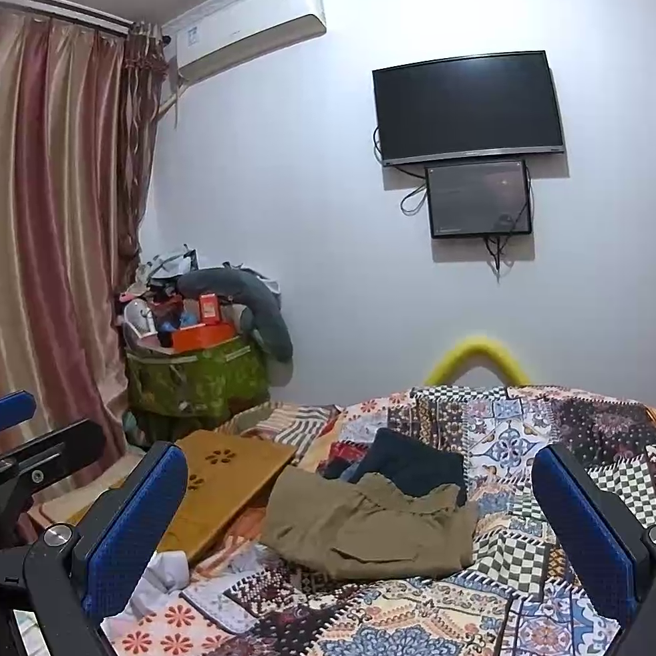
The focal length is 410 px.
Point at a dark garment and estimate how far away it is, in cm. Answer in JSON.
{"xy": [415, 468], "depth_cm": 71.3}
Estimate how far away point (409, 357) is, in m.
1.78
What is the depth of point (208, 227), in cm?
200.2
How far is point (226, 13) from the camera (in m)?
1.55
